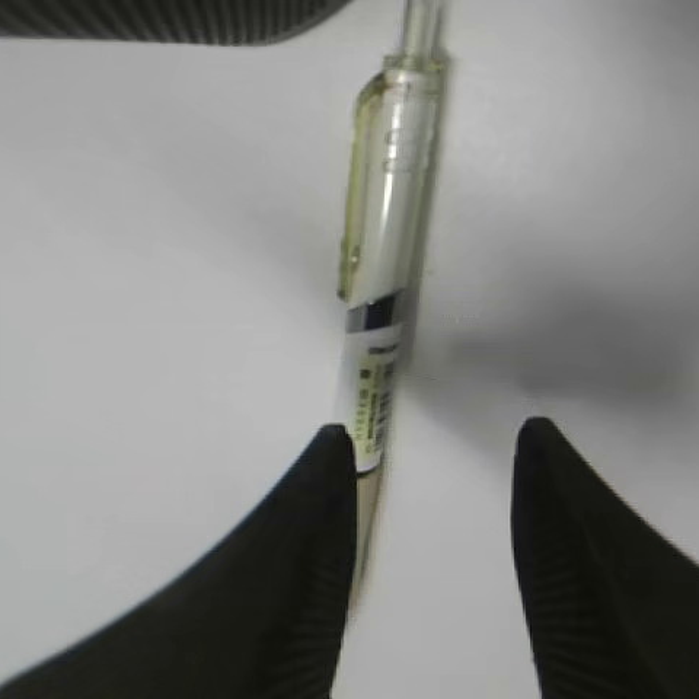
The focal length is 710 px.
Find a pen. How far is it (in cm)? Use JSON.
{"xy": [385, 278], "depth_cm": 13.1}
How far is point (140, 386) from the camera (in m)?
0.158
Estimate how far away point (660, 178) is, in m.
0.121
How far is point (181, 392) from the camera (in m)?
0.156
